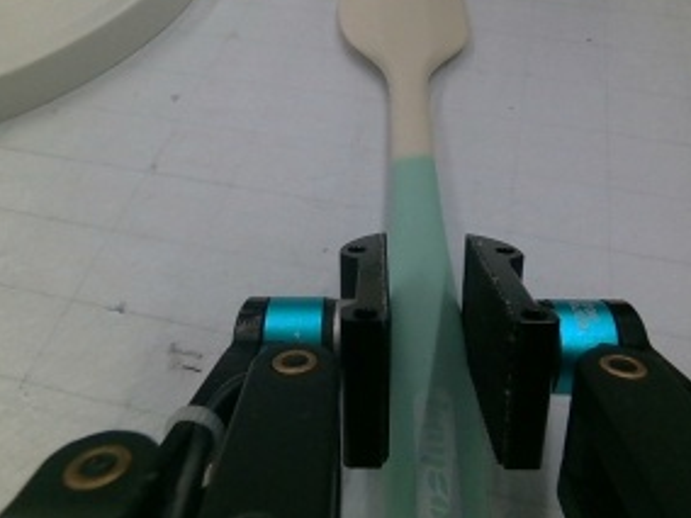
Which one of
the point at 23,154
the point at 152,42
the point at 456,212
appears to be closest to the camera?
the point at 456,212

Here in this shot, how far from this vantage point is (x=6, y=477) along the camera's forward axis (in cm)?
10.4

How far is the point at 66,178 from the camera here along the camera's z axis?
0.144 m

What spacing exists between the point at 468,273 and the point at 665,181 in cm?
7.7

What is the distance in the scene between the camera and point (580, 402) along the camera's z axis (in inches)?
2.61

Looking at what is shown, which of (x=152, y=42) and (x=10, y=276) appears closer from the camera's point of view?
(x=10, y=276)

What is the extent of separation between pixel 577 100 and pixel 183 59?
0.398 ft

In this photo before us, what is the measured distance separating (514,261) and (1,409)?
106 millimetres

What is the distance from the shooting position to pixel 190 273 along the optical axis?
0.413 feet

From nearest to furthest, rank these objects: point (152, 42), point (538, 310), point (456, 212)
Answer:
point (538, 310) → point (456, 212) → point (152, 42)

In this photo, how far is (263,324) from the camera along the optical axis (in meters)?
0.081

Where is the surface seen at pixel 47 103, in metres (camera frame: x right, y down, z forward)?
(-0.088, -0.046, 0.160)

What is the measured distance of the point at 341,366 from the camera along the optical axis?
7.5 centimetres

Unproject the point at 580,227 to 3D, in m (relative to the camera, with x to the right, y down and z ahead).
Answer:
(0.058, -0.008, 0.127)

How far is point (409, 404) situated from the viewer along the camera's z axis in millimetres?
87

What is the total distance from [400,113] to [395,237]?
0.172 ft

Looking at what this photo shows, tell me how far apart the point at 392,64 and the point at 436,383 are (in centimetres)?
10.4

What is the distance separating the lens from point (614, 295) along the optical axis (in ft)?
0.382

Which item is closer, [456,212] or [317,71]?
[456,212]

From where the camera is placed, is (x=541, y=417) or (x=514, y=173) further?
(x=514, y=173)

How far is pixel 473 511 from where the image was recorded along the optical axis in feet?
0.257

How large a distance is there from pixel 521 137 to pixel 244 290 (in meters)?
0.085

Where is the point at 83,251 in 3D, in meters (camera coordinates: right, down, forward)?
(-0.063, -0.002, 0.131)
